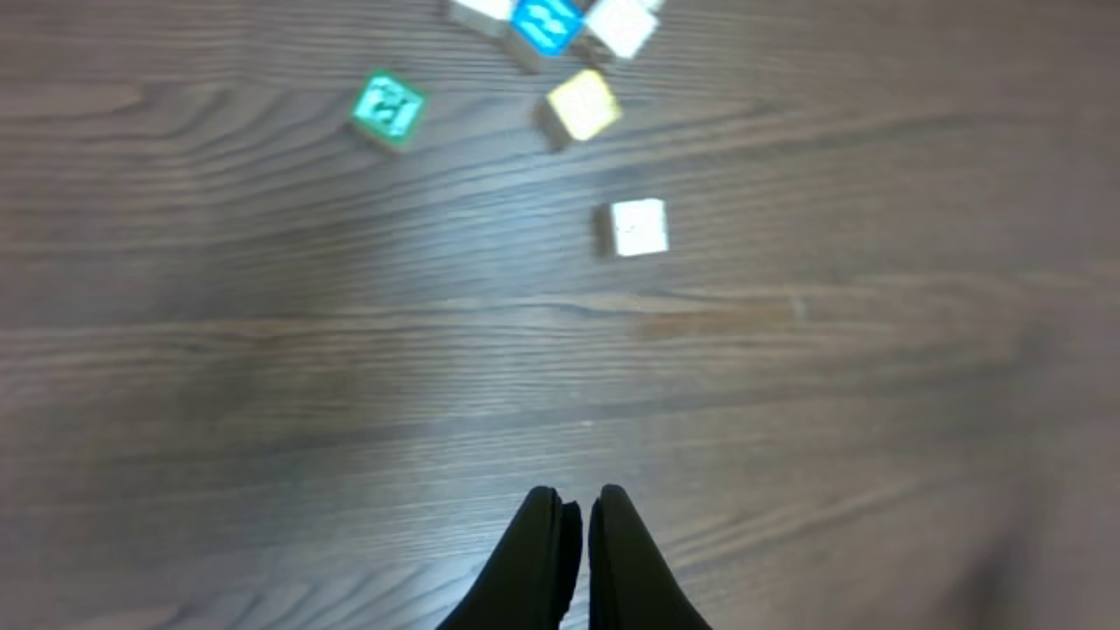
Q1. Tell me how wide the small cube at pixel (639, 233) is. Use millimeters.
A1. 32 millimeters.

